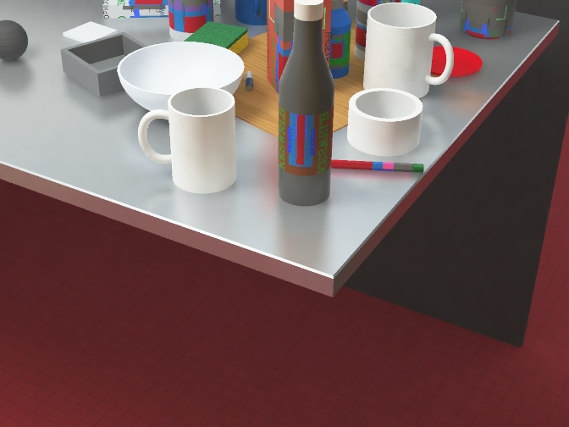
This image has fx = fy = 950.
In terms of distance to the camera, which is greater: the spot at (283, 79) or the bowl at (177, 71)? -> the bowl at (177, 71)
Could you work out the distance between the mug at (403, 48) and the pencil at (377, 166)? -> That's roughly 0.7 feet.
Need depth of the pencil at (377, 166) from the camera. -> About 3.7 feet from the camera.
